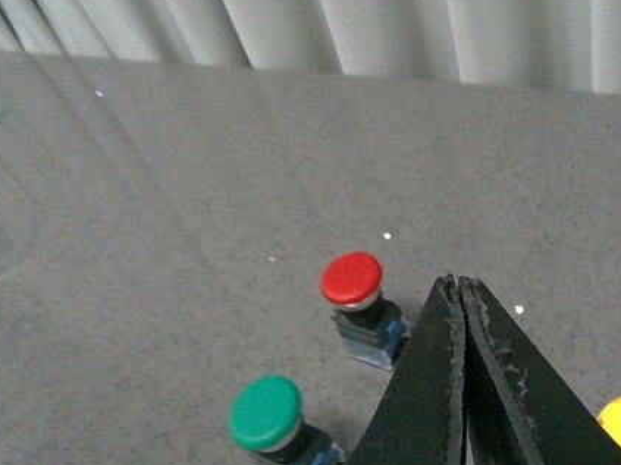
Q1. Scanning this photo from top to bottom, which do you reach first, the red button seen at (351, 277) or the green-capped button seen at (266, 409)?
A1. the red button

Q2. Which of the green-capped button seen at (266, 409) or the red button seen at (351, 277) survives longer if the picture is cropped upward from its bottom?
A2. the red button

